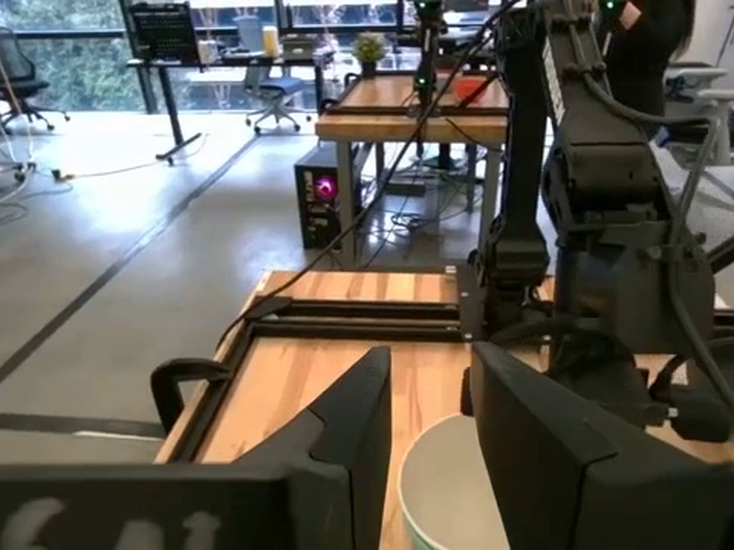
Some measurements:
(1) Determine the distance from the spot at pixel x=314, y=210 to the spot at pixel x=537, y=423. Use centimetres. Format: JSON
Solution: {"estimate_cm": 259.6}
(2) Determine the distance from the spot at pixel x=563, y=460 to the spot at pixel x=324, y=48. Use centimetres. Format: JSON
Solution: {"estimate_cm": 444.1}
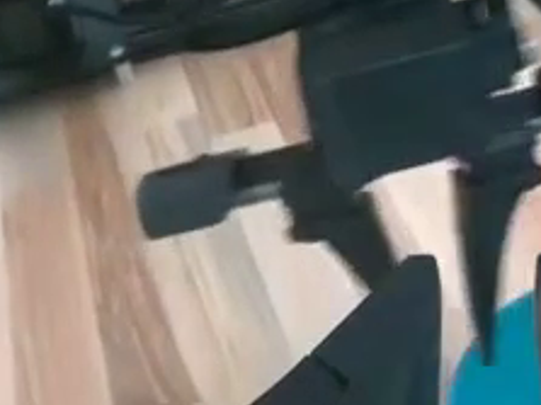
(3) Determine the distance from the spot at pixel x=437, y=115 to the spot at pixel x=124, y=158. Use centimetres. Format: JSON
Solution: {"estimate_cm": 34.1}
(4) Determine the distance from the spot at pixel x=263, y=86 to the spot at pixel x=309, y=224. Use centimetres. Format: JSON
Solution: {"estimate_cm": 31.0}
